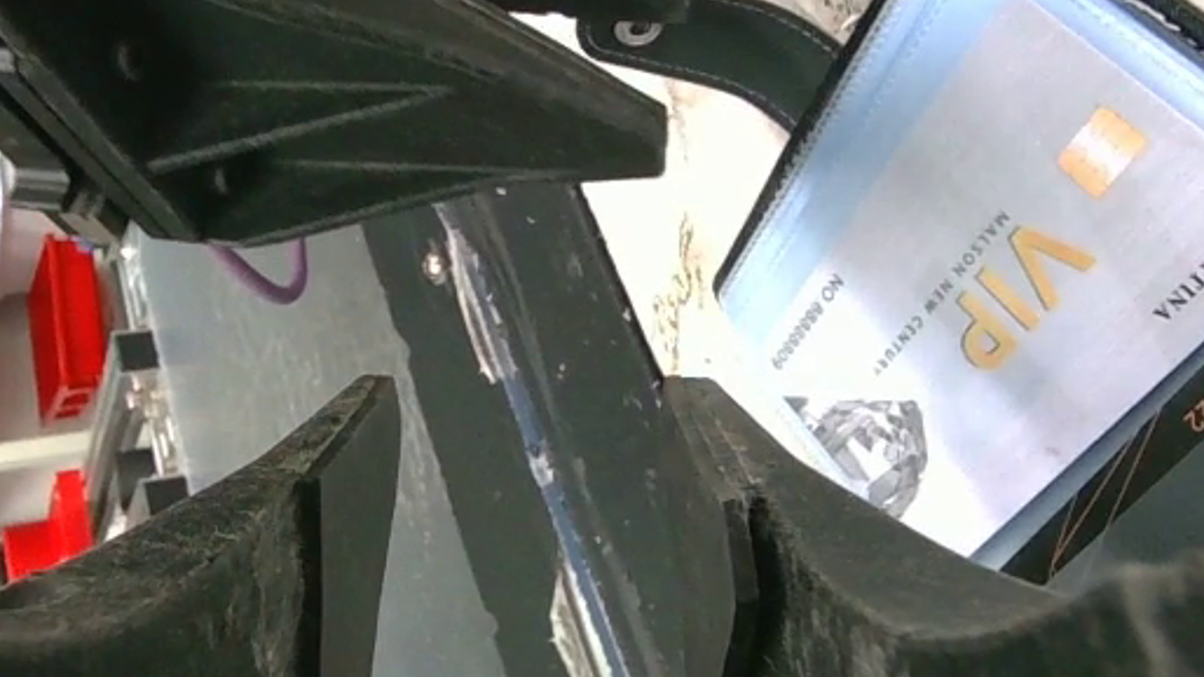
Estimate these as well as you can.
Input: Sliding the silver VIP credit card seen at <1064, 235> straight sideways out of the frame, which way is the shorter trip, right or left?
Output: Right
Input: If I poke the card holder seen at <1036, 83> on its left side, will it slide toward the centre of the photo?
Output: No
